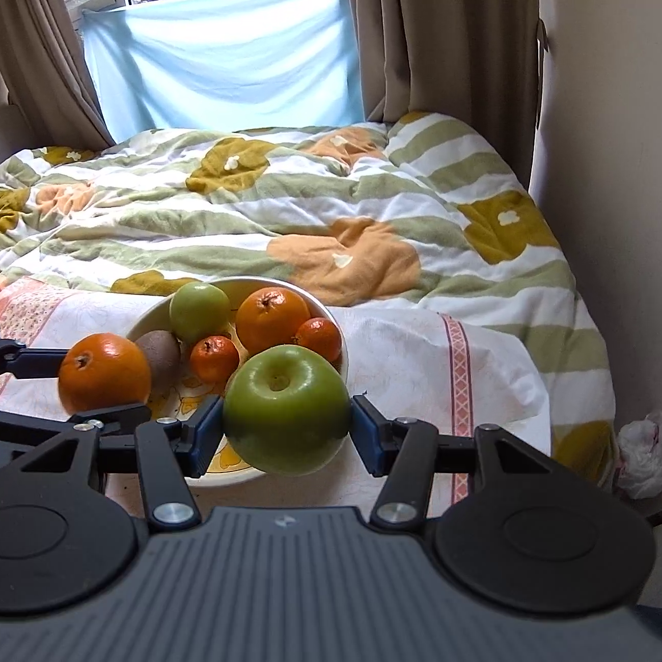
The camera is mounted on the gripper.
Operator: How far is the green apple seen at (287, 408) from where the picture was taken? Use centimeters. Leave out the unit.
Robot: 11.8
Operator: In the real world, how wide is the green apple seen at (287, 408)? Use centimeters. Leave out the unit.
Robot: 4.5
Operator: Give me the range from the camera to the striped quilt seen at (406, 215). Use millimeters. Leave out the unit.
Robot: 703
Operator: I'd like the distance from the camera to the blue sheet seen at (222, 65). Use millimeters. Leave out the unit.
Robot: 1250
